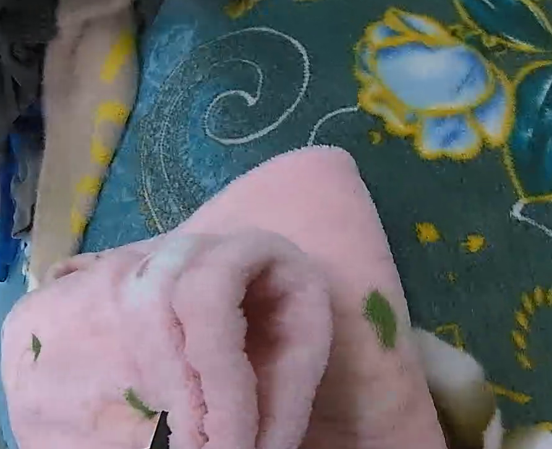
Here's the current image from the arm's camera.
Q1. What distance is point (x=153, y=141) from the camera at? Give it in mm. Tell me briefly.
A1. The depth is 260 millimeters.

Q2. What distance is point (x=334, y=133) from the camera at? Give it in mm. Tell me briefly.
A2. The depth is 179 millimeters.

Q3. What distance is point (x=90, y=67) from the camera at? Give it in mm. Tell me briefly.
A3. The depth is 276 millimeters.

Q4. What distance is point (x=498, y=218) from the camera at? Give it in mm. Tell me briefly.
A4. The depth is 131 millimeters.

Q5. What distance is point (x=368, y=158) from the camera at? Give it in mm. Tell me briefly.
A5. The depth is 167 millimeters.

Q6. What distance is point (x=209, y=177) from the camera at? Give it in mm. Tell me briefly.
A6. The depth is 222 millimeters.

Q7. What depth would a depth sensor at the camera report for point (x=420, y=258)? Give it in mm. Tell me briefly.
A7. Its depth is about 147 millimeters.

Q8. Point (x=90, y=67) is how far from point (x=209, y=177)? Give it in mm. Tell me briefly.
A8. They're about 165 millimeters apart.

